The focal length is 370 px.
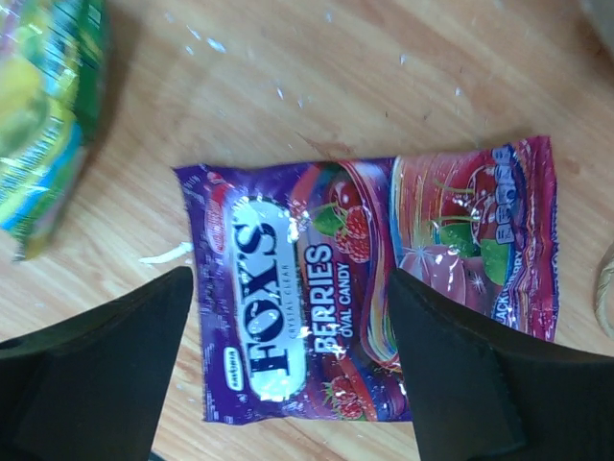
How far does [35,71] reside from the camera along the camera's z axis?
0.155 meters

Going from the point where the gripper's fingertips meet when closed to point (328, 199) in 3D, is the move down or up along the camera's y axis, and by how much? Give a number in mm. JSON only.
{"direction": "up", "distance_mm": 32}

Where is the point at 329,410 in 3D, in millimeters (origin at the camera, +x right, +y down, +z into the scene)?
(12, 88, 179)

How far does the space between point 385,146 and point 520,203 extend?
0.210 ft

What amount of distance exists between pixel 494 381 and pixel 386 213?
0.327 ft

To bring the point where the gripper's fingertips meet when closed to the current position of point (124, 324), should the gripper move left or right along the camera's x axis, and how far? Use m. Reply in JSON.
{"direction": "left", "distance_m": 0.039}

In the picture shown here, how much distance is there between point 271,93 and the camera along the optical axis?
0.587ft

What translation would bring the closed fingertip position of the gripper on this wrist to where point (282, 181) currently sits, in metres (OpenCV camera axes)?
(-0.003, -0.040, 0.017)

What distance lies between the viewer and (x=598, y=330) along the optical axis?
18.4 centimetres

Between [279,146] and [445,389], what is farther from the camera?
[279,146]

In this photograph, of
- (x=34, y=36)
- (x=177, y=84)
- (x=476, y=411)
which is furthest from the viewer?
(x=177, y=84)

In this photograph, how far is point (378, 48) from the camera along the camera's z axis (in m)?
0.171

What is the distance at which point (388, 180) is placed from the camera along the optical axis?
0.161 metres

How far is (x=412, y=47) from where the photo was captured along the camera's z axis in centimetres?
17.0

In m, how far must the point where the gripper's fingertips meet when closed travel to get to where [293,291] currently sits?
0.022

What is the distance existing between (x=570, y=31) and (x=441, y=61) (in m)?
0.056

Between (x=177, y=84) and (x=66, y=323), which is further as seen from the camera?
(x=177, y=84)

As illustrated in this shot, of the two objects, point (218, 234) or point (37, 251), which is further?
point (37, 251)

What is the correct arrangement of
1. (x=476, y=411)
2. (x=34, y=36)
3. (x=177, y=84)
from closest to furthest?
(x=476, y=411) < (x=34, y=36) < (x=177, y=84)

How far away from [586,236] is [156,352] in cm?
19.4

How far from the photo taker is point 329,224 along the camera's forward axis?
0.164 metres

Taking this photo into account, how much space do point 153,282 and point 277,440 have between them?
0.460 feet

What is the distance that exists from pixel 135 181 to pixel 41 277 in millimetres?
80

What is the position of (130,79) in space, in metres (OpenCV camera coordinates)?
(-0.086, -0.074, 0.184)

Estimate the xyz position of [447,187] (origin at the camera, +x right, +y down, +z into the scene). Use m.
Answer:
(0.061, -0.017, 0.159)

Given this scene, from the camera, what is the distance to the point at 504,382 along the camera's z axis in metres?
0.064

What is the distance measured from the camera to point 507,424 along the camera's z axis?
0.064 m
